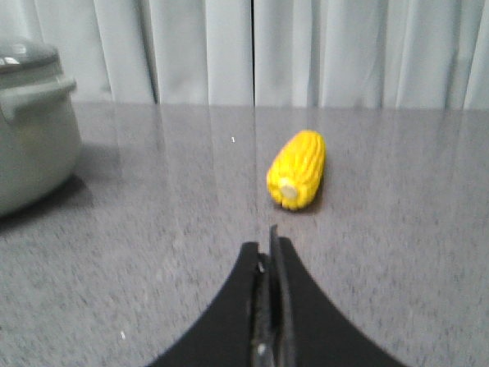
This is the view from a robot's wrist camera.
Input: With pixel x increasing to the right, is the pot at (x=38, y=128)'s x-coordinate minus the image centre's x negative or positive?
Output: negative
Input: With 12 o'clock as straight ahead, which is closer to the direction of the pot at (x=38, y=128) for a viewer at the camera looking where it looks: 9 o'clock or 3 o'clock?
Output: 9 o'clock
